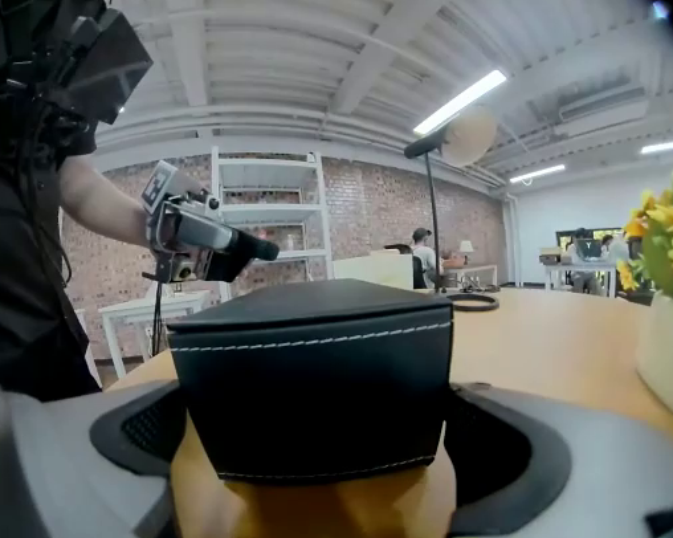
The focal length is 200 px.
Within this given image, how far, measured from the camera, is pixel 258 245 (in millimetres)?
244

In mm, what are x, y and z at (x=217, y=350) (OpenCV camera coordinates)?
(-46, 31, 65)

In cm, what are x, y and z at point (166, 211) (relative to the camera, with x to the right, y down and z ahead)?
(-19.0, -7.1, 17.8)

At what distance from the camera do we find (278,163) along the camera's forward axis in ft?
5.094

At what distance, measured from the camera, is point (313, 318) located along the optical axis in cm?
7.2

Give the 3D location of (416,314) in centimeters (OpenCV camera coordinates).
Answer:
(3.2, 1.8, 7.7)

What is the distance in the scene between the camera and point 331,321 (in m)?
0.074

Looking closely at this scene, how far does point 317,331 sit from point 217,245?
151mm

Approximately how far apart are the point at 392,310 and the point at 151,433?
0.375ft

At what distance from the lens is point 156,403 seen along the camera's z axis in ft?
0.173

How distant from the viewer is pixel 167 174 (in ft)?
0.632

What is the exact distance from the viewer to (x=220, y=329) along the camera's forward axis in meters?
0.066

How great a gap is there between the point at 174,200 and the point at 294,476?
286 millimetres

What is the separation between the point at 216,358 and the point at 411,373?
80mm

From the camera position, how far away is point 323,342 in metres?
0.071

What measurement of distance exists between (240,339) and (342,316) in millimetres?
40

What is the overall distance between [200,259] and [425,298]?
26.7cm

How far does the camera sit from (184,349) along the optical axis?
0.063m
